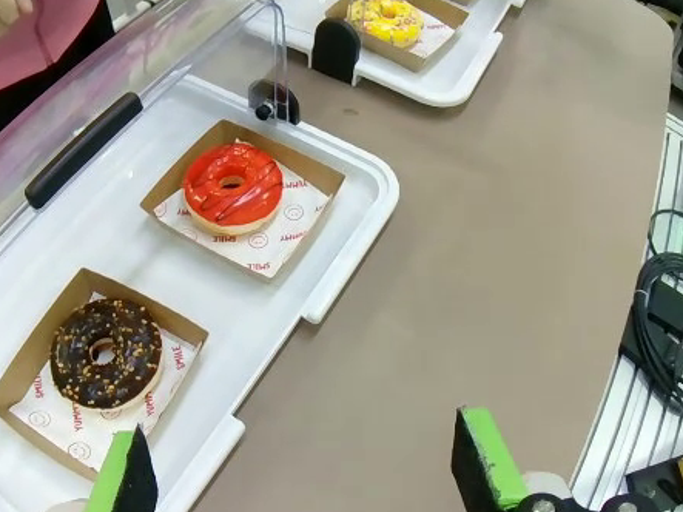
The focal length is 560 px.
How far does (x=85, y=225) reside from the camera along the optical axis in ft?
1.599

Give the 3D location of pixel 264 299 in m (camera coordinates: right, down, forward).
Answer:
(-0.065, 0.037, 0.468)

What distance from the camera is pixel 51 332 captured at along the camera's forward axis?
0.410 meters

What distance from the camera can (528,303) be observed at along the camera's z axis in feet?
1.643

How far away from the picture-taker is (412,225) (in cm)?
53.1

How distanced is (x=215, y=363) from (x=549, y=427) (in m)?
0.287

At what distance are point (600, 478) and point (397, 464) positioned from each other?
1.025ft

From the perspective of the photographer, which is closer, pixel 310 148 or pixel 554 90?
pixel 310 148

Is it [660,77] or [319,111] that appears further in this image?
[660,77]

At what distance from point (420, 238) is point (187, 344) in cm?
23.5

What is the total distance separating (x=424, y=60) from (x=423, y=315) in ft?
1.006

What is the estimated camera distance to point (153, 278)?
1.532 feet

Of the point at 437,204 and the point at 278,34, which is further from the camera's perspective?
the point at 437,204

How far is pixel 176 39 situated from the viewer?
0.366 metres

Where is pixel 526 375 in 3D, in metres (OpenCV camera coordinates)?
(0.163, 0.104, 0.464)

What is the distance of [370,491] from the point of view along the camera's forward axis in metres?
0.401

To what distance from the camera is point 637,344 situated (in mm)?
639

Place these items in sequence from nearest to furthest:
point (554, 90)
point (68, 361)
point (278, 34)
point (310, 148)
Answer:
point (68, 361) < point (278, 34) < point (310, 148) < point (554, 90)

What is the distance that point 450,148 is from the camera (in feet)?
1.928

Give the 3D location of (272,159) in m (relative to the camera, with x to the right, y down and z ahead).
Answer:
(-0.064, -0.090, 0.513)

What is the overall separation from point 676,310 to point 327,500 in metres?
0.557

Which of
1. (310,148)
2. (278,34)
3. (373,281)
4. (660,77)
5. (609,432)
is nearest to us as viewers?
(278,34)

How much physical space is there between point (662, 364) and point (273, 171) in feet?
1.737
